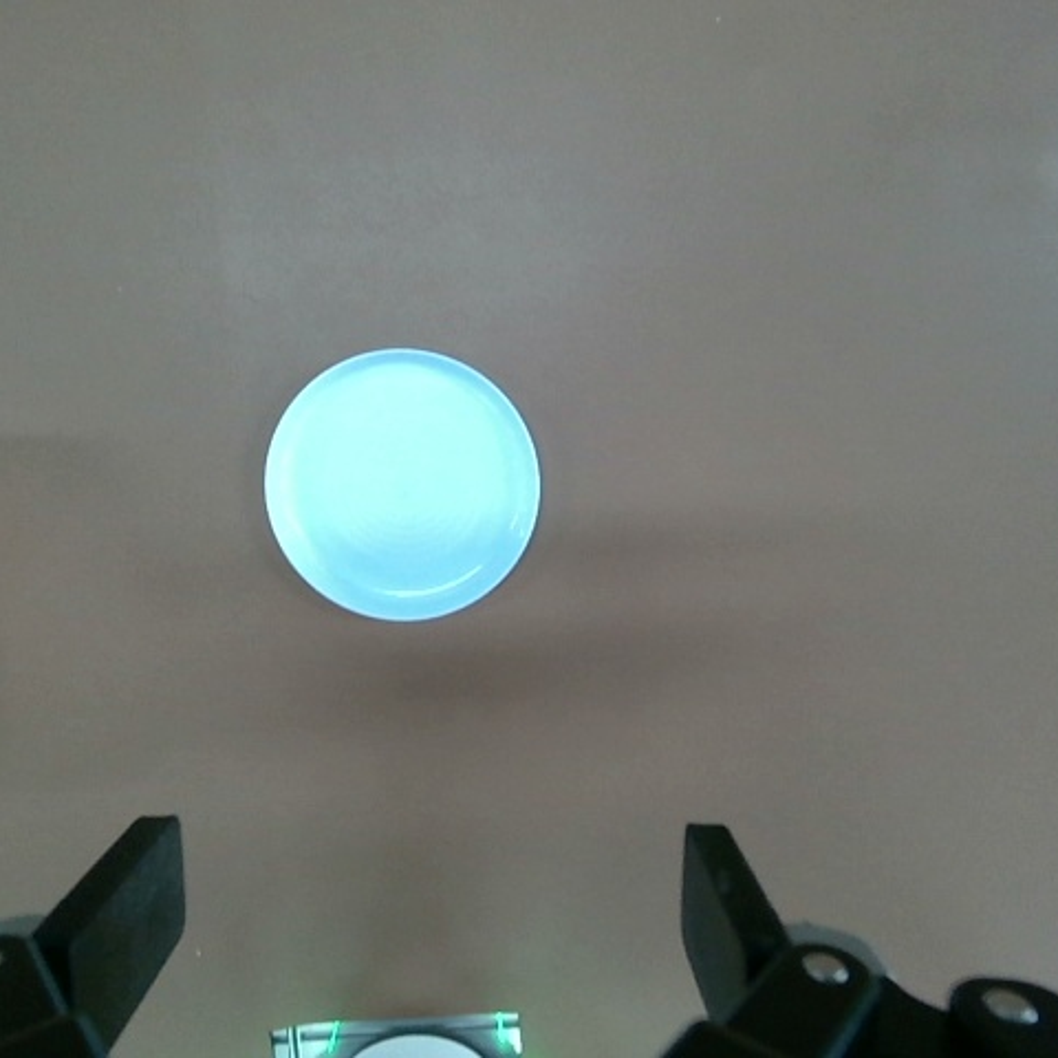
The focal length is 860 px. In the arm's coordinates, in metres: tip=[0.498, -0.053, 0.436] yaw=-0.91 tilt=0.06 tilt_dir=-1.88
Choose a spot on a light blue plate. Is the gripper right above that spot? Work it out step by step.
Light blue plate: pixel (400, 461)
Where the gripper would land: (452, 514)
Error right in the image ~ -0.036 m
Error up in the image ~ 0.037 m
Image right, in the arm's axes = (cos(yaw), sin(yaw)) = (cos(-0.91), sin(-0.91)) = (0.614, -0.790)
Image up, in the arm's axes = (-sin(yaw), cos(yaw)) = (0.790, 0.614)
Move = error right * image right + error up * image up = -0.036 * (0.614, -0.790) + 0.037 * (0.790, 0.614) = (0.007, 0.051) m
Goal = tip + move = (0.498, -0.053) + (0.007, 0.051) = (0.505, -0.002) m
Length of the move = sqrt(0.007**2 + 0.051**2) = 0.051 m
Lined up (within 0.02 m)? 0.051 >= 0.02, so no
